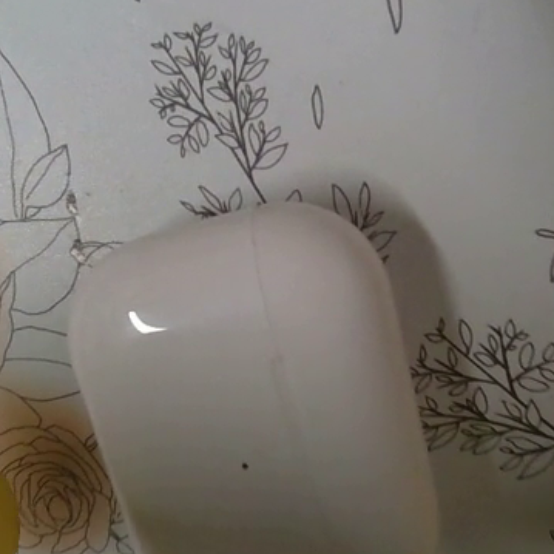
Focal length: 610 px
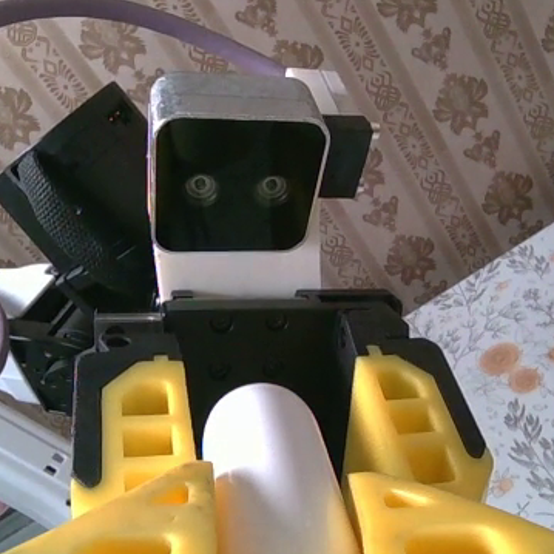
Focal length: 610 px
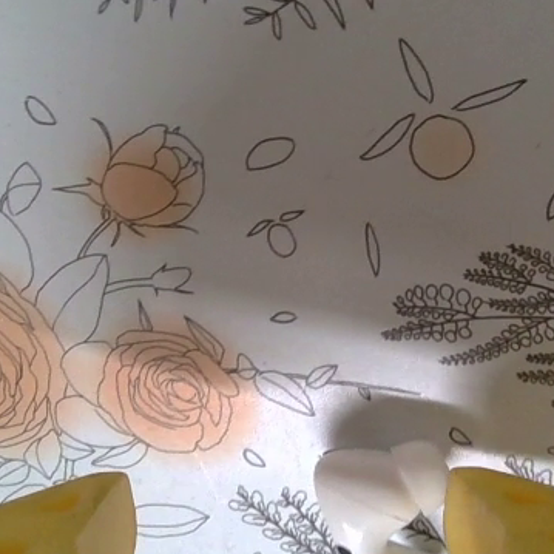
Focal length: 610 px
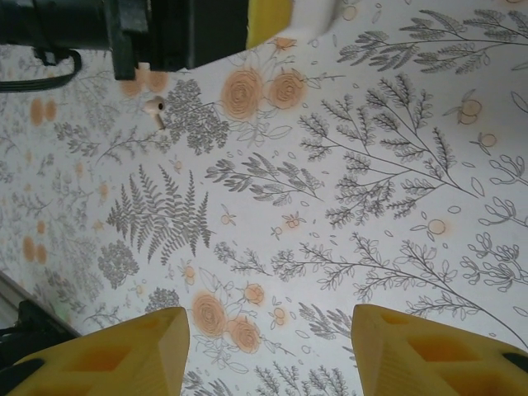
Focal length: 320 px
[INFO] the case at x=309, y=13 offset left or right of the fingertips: Right by 28mm.
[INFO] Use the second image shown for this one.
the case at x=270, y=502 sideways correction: Left by 3mm.
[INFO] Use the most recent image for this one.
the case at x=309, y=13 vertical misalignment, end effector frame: Up by 92mm.
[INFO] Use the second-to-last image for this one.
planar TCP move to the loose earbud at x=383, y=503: Right by 16mm, down by 6mm.
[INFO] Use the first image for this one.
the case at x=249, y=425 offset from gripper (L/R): Left by 5mm.
